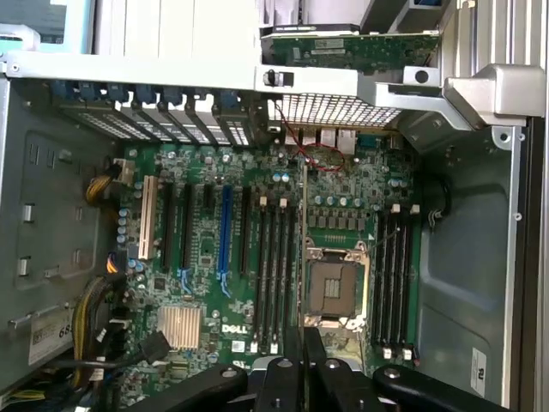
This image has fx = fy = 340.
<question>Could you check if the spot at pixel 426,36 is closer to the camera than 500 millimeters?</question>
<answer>Yes.</answer>
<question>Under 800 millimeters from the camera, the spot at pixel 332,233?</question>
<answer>Yes.</answer>
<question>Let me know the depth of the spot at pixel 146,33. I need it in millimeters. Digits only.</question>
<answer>386</answer>
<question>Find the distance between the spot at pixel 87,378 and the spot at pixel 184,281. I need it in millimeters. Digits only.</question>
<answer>116</answer>
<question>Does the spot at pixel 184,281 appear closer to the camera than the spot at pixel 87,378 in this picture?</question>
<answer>No.</answer>
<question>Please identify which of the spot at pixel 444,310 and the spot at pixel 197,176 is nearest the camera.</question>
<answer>spot at pixel 444,310</answer>
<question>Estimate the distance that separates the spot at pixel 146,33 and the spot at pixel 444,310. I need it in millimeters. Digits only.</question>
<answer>429</answer>
